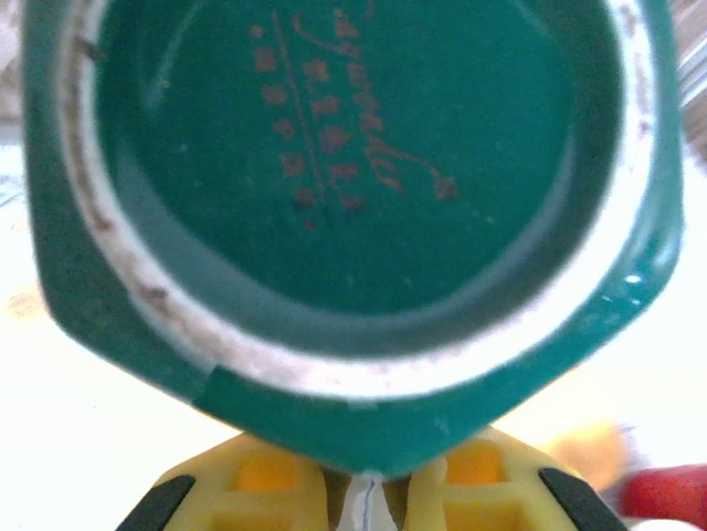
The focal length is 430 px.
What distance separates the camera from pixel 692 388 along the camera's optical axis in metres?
0.447

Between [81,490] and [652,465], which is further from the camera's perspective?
[652,465]

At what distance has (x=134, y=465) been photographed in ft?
0.939

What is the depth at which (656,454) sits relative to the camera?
1.310 feet

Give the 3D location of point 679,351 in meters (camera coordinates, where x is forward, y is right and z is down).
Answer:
(0.467, 0.354, 0.093)

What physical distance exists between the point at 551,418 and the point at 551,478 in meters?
0.374

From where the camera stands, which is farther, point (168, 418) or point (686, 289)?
point (686, 289)

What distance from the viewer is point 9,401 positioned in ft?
0.934

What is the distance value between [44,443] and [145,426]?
0.060 metres

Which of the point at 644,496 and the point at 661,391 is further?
the point at 661,391

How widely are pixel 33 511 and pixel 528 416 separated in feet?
1.217

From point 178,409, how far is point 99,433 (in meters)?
0.051

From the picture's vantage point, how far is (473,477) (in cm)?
7.0

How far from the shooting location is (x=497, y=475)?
0.068 m

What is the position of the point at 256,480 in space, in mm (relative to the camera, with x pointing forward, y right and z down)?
(72, -17, 36)

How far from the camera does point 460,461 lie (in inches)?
2.75

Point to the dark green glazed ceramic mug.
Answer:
(354, 166)

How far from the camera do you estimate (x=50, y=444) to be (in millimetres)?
280
